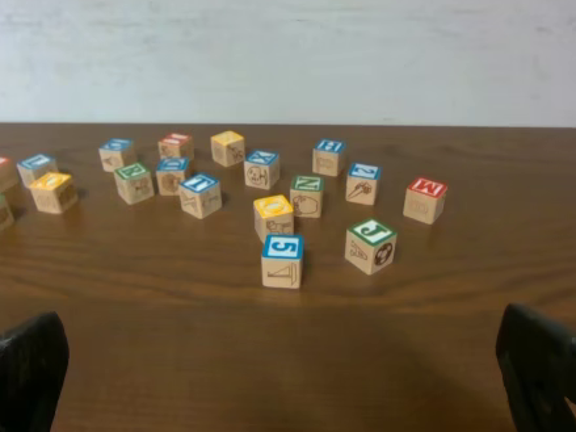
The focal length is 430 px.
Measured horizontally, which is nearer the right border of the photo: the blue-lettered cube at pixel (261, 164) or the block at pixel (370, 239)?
the block
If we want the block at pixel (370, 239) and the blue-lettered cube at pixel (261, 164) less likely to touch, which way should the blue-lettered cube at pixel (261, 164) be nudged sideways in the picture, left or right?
left
